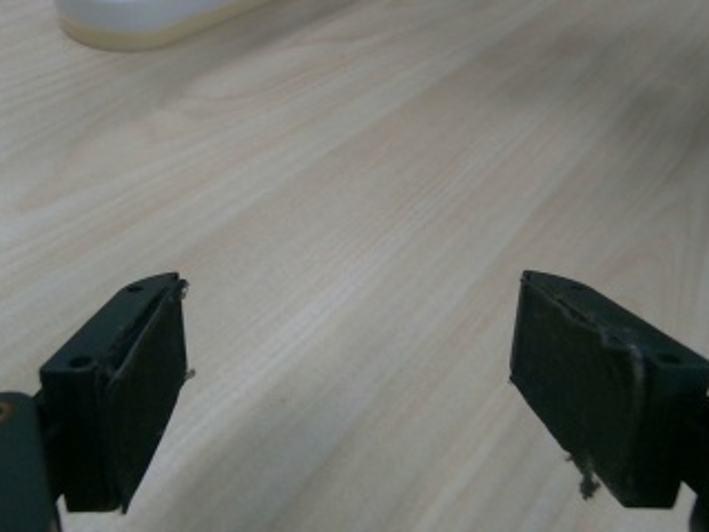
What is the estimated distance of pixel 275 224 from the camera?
6.96 inches

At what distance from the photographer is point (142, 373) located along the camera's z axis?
0.07 m

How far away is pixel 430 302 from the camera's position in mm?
170

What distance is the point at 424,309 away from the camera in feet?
0.55

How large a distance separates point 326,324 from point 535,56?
0.766 feet

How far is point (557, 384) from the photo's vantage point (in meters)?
0.09

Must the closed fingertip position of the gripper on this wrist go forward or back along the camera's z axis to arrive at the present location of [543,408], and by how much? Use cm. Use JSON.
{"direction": "back", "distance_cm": 2.3}

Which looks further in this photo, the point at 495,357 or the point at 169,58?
the point at 169,58

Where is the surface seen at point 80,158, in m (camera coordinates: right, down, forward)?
(-0.106, -0.042, 0.177)

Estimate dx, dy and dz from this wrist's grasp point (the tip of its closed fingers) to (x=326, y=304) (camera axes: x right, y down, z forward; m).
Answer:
(-0.009, 0.005, 0.047)

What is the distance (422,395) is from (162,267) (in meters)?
0.09

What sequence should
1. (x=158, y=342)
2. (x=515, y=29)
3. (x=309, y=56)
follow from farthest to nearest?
1. (x=515, y=29)
2. (x=309, y=56)
3. (x=158, y=342)

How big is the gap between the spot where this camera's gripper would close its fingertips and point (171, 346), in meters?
0.04

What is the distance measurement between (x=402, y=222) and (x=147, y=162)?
103mm

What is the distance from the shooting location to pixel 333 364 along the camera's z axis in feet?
0.48

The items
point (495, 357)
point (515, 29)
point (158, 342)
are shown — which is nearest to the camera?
point (158, 342)

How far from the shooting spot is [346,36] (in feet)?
0.89

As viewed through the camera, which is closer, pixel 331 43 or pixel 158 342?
pixel 158 342

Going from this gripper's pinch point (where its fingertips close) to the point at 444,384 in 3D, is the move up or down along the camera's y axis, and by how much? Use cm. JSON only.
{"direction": "down", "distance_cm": 2.9}

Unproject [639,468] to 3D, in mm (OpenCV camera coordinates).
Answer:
(40, 29, 71)

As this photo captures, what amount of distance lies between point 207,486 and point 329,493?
0.03 m

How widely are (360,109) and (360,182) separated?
0.168ft

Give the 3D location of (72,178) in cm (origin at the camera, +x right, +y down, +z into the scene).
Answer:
(-10.5, -3.3, 17.0)

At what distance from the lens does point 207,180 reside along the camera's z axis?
0.600 feet

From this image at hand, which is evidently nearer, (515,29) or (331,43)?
(331,43)

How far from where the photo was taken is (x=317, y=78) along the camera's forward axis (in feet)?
0.79

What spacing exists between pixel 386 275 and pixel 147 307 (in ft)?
0.34
